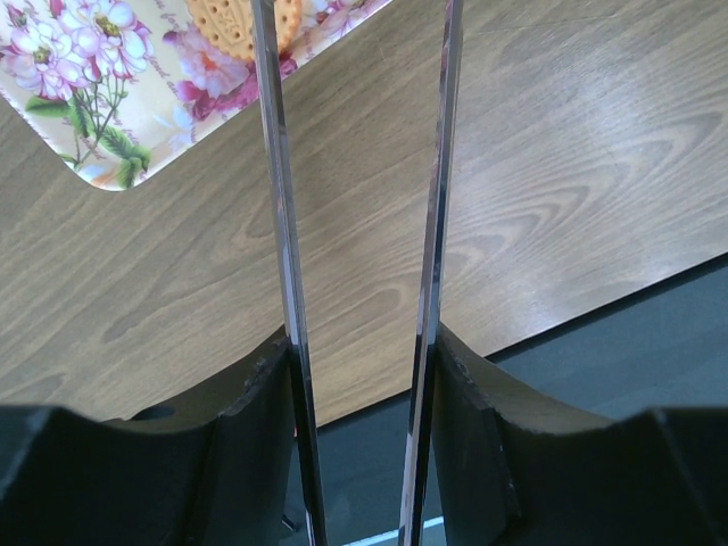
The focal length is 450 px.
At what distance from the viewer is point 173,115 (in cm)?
21.3

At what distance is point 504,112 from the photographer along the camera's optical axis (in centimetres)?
20.5

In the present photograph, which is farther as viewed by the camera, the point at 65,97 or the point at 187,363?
the point at 187,363

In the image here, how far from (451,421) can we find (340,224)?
154 mm

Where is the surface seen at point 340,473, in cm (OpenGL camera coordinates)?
(-2.1, -15.1, -33.8)

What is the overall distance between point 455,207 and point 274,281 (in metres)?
0.111

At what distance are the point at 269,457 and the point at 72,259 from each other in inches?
9.05

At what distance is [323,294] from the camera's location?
26.1 cm

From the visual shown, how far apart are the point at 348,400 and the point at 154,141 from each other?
19.7 cm

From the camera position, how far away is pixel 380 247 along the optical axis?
0.244 m

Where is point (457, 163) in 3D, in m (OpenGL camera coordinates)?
(0.044, 0.055, -0.218)

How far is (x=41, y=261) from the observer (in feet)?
0.868

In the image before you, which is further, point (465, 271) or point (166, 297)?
point (166, 297)

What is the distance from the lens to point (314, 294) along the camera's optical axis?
0.859 feet

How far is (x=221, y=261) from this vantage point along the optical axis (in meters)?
0.255

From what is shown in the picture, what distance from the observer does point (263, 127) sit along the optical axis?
0.213 m

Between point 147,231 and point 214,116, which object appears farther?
point 147,231
